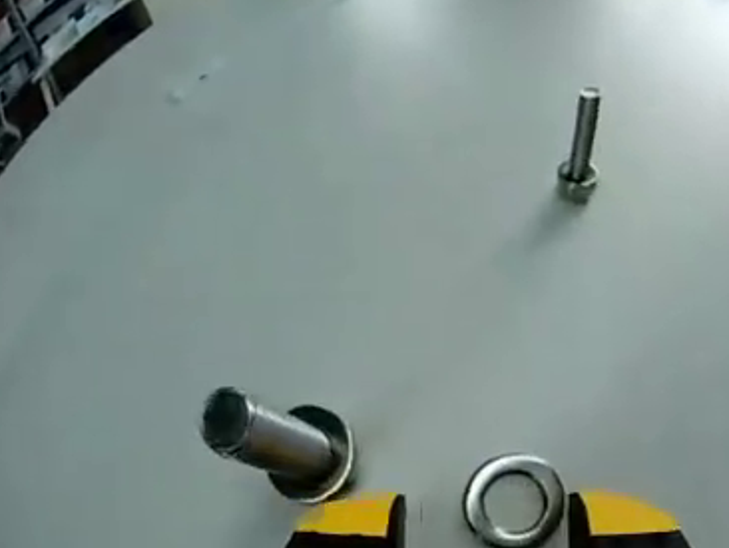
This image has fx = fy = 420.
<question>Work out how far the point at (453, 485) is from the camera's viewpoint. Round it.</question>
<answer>14 cm, roughly.</answer>
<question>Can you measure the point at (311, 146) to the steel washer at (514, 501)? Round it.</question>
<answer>Somewhere around 23 cm.</answer>
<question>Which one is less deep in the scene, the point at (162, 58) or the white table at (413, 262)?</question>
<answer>The nearer one is the white table at (413, 262).</answer>
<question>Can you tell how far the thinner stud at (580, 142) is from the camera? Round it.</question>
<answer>Close to 16 cm.</answer>
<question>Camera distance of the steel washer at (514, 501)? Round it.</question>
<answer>It's 13 cm away.</answer>
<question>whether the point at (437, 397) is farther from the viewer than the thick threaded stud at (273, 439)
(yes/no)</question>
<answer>Yes.</answer>
